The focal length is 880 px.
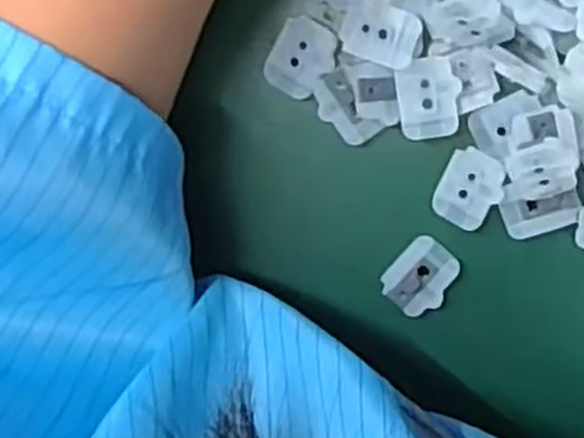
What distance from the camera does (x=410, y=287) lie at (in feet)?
0.821

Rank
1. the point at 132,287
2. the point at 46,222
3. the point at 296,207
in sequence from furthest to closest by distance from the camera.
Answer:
the point at 296,207 > the point at 132,287 > the point at 46,222

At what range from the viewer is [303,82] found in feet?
0.815

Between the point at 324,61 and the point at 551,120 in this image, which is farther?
the point at 324,61

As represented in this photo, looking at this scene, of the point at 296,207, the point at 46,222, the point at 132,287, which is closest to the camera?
the point at 46,222

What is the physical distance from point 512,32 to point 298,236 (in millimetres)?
85

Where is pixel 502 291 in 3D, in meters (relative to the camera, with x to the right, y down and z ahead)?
(0.060, 0.021, 0.249)

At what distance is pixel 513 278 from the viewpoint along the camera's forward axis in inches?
9.82

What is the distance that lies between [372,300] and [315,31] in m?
0.079

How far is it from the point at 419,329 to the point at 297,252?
0.138ft

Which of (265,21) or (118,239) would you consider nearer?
(118,239)

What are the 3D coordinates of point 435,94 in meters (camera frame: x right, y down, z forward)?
(0.038, -0.034, 0.233)

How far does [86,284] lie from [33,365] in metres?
0.023

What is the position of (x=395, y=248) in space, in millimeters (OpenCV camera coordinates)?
(30, 8, 250)

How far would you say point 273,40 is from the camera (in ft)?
0.816

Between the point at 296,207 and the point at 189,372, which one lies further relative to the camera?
the point at 296,207

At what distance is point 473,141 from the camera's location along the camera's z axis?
24.0cm

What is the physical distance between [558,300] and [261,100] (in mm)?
104

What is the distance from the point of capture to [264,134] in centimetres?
25.7

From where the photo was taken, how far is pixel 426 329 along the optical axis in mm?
253

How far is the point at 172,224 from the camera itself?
230 mm

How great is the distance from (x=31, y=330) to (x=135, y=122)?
0.199ft

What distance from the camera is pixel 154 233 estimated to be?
224mm
